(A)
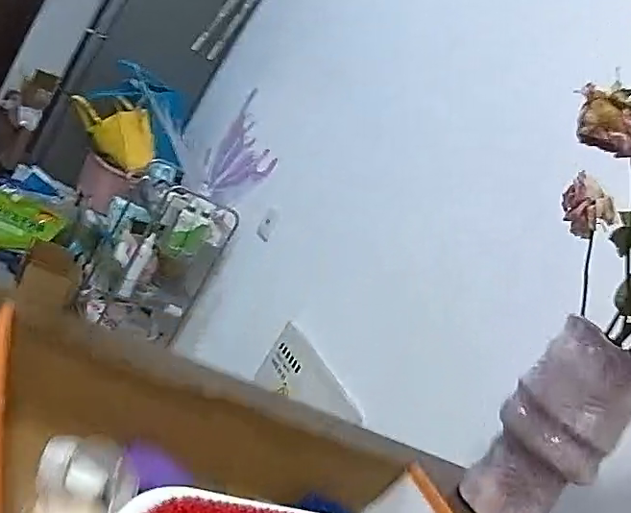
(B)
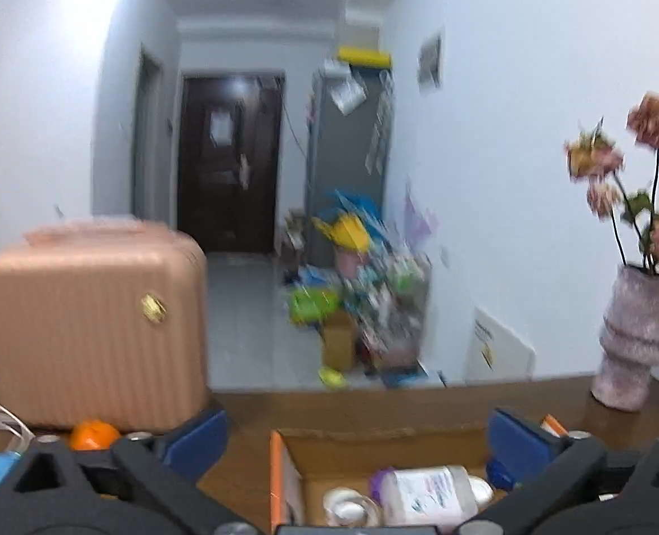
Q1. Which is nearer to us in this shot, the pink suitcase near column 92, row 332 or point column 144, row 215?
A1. the pink suitcase near column 92, row 332

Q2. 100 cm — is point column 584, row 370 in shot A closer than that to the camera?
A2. yes

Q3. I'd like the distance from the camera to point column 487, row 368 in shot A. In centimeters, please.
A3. around 116.8 cm

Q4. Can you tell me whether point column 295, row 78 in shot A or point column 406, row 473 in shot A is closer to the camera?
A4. point column 406, row 473 in shot A

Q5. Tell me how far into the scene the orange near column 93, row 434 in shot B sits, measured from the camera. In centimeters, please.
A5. around 38.9 cm

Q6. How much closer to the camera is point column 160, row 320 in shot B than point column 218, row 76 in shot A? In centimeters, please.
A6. 257.1 cm

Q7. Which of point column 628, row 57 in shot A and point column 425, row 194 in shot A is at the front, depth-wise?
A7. point column 628, row 57 in shot A

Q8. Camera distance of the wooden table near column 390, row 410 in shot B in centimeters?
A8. around 57.9 cm

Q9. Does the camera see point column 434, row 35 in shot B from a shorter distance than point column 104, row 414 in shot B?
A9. no

